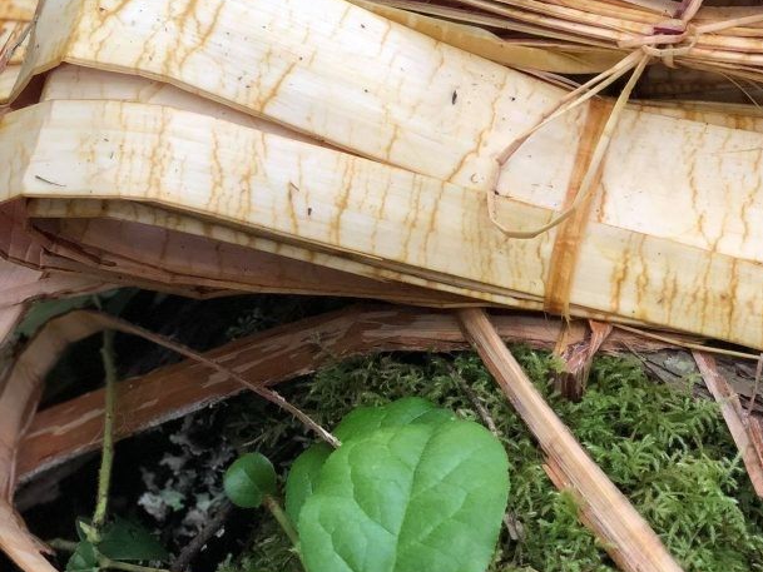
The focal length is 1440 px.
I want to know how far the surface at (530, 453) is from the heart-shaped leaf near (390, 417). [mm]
30 mm

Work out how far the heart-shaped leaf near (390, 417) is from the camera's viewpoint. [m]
0.301 m

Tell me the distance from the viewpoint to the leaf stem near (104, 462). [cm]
32.8 cm

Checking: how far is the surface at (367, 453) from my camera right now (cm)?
28.6 cm

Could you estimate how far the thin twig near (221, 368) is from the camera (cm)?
32.7 cm

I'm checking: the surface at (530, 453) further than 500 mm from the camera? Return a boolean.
False

